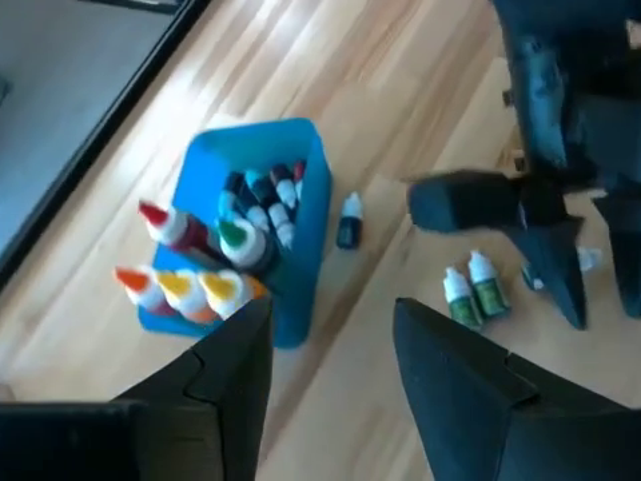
> My hand camera: how far up or down to the blue bin @ [255, 146] from my aim?
0.005 m up
> How far left/right must the TCP travel to sit in line with the blue bin @ [255, 146]?
0.053 m left
